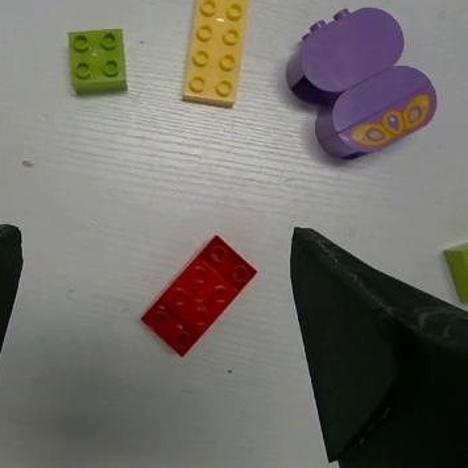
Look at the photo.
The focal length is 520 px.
If objects are stored in an array ordered by image column, with index 0 at the left, which gets index 0: the small green brick located at (x=98, y=59) or the red brick located at (x=199, y=294)?
the small green brick
Always grabbing the leftmost remaining item in view, which of the small green brick located at (x=98, y=59) or the red brick located at (x=199, y=294) gets picked second?
the red brick
